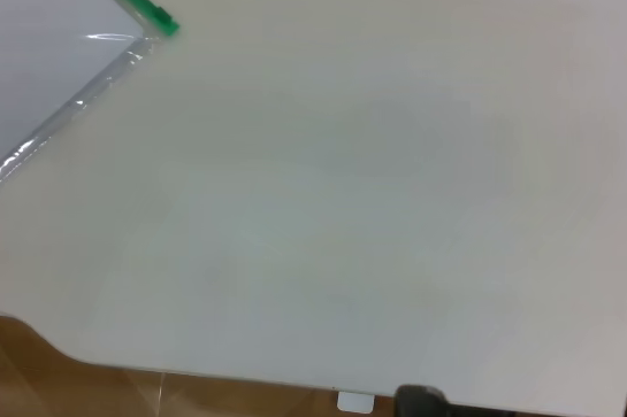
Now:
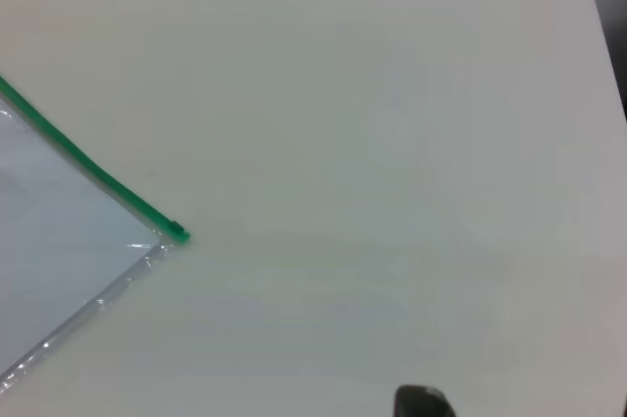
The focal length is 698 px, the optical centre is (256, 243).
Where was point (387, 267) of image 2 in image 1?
[406, 71]
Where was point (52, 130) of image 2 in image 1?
out of view
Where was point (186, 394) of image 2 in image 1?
[177, 212]
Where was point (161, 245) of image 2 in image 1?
[146, 36]
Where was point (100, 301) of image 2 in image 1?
[80, 102]
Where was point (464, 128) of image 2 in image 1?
out of view
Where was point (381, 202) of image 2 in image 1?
out of view
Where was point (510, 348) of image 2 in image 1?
[533, 169]
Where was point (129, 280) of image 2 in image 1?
[109, 80]
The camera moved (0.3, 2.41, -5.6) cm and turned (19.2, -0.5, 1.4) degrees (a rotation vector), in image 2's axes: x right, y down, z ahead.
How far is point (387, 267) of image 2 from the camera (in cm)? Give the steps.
In image 1: (406, 71)
Lens distortion: small
Without the rotation = (406, 71) rotated by (-19.2, 0.5, -1.4) degrees = (407, 305)
Shift in y = 305 - 267 = 38 px
Pixels from centre = 305 - 243 = 62 px
Depth = (focal length * move down - pixels from centre * move ahead) / shift = (698 * 2.41 - 62 * (-5.6)) / 38 = (1682.18 - (-347.2)) / 38 = 2029.38 / 38 = 53.4 cm
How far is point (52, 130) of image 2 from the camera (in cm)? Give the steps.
In image 1: out of view, so can't triangulate
Depth: about 59.4 cm
